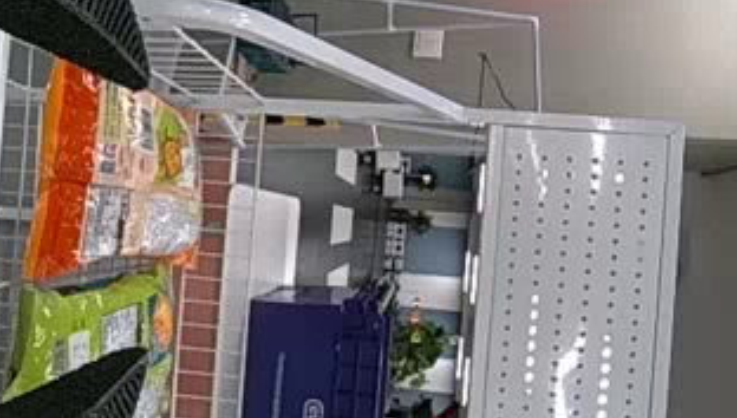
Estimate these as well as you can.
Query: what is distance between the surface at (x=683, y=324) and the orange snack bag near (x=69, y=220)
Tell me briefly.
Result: Roughly 3.23 m.
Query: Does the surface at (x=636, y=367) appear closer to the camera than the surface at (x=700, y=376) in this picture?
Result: Yes.
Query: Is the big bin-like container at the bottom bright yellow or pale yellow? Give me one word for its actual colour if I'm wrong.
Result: Blue
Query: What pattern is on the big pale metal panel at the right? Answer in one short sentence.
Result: It has rows of small round holes.
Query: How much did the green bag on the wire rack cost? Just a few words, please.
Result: Can't tell from the photo.
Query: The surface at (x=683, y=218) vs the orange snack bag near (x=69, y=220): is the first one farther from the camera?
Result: Yes.
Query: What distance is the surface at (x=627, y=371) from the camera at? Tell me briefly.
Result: Around 0.53 m.
